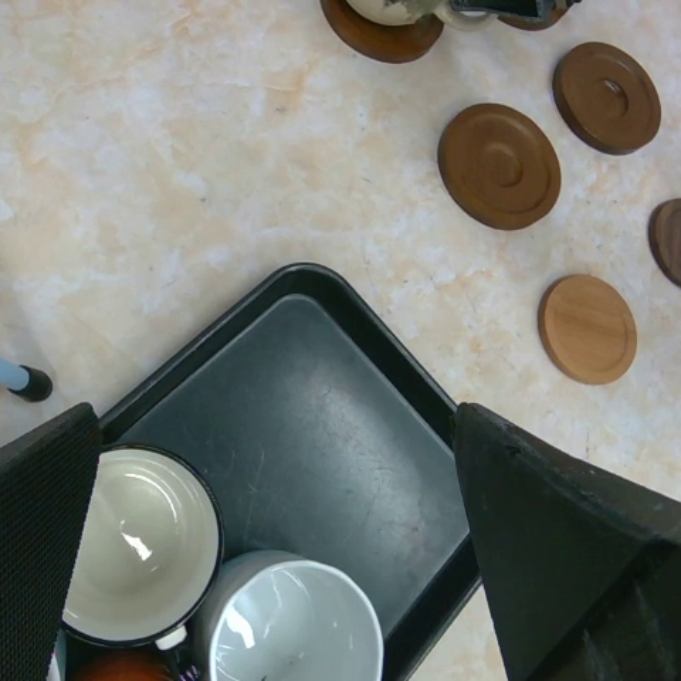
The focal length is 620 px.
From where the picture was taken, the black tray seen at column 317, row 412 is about 417 mm away.
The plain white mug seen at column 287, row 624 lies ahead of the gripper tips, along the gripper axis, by 26 mm.
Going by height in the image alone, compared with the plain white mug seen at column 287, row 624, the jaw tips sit higher.
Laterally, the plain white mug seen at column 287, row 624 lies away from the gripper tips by 7 mm to the right.
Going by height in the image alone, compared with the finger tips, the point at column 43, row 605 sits lower.
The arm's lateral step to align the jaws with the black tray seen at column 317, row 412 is 28 mm to the right.
